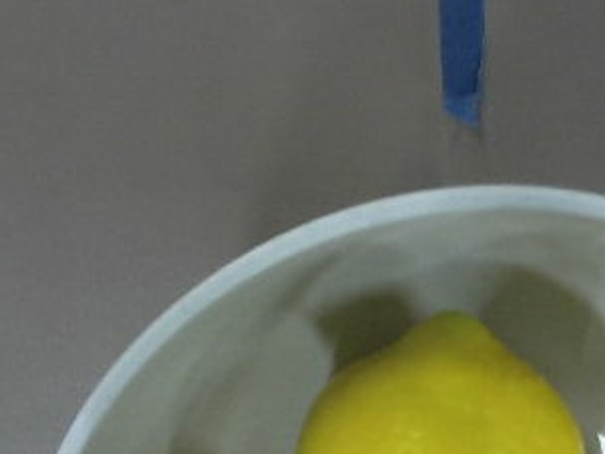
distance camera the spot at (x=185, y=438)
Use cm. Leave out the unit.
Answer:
18.7
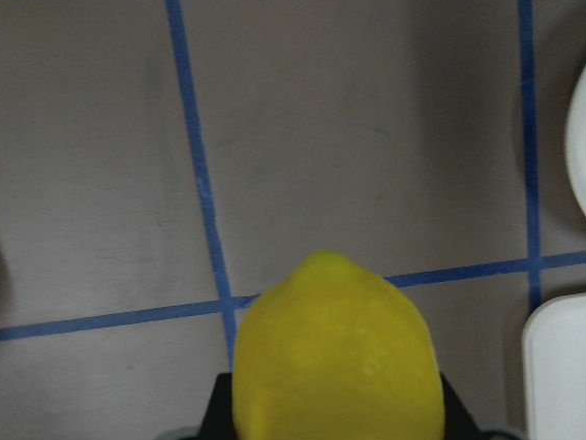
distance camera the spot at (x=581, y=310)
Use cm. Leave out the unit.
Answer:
37.3
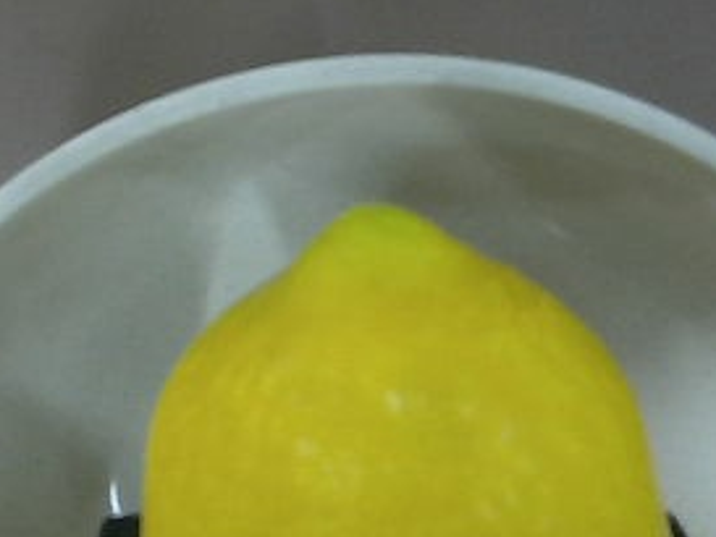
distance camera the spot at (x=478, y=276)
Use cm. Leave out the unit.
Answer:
13.5
